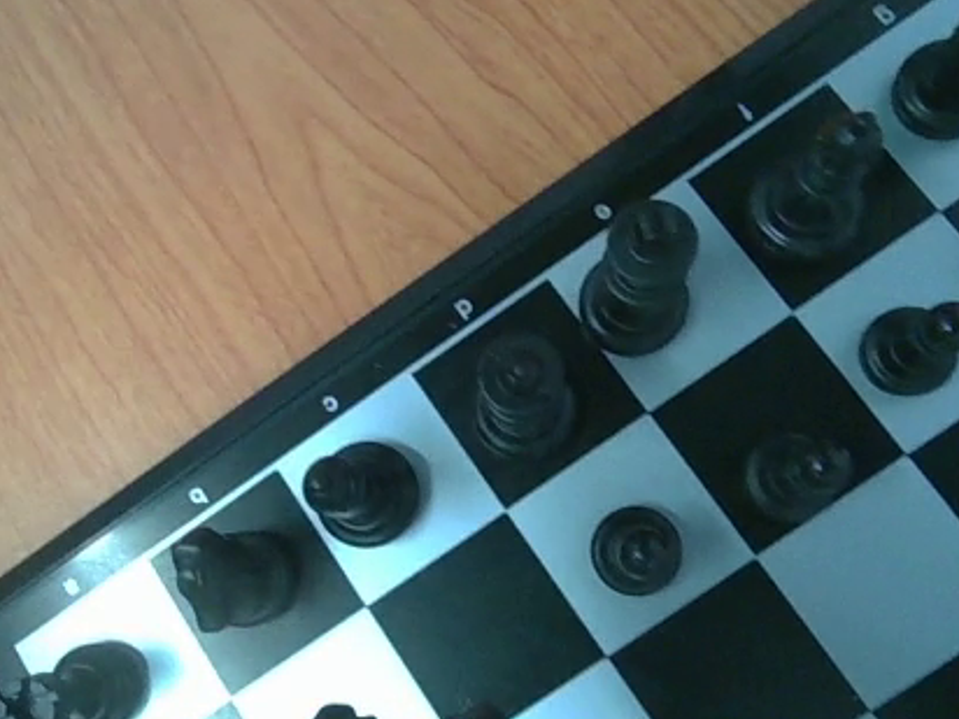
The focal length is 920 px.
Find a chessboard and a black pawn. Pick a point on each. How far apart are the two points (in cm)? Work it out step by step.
Chessboard: pixel (741, 478), depth ≈ 16.1 cm
Black pawn: pixel (911, 345), depth ≈ 14.9 cm
Difference across the image ≈ 3.3 cm
Depth difference = 16.1 − 14.9 = 1.2 cm
Total distance = √(difference across the image² + depth difference²) = √(3.3² + 1.2²) = 3.5 cm
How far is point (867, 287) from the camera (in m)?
0.162
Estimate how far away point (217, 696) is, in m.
0.172
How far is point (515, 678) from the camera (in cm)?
16.4
